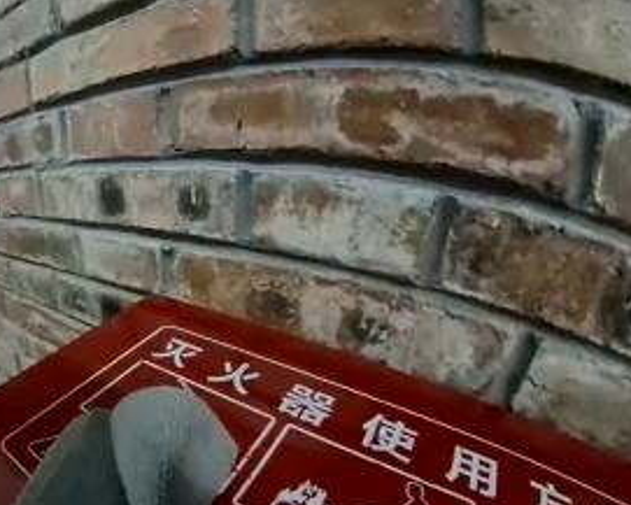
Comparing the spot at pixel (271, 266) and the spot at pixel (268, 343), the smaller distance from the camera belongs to the spot at pixel (268, 343).
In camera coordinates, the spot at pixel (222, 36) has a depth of 21.4 centimetres.
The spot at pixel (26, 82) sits 27.6 centimetres from the camera.
